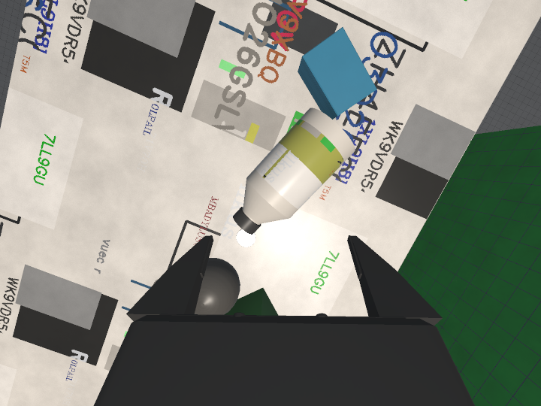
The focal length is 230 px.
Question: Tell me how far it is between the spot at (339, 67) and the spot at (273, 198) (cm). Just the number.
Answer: 13.9

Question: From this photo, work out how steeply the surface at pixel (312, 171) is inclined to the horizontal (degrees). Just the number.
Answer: 19

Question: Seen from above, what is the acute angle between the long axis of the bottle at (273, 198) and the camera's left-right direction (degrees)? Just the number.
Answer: 47

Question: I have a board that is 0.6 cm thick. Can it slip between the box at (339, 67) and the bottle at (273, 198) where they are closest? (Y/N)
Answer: Y

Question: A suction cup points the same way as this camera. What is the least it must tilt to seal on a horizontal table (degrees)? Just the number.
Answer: 10

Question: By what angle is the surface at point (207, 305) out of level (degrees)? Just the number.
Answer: 8

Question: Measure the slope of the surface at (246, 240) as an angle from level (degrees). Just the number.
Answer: 0

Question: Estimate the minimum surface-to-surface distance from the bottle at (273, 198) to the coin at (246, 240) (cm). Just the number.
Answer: 1.9

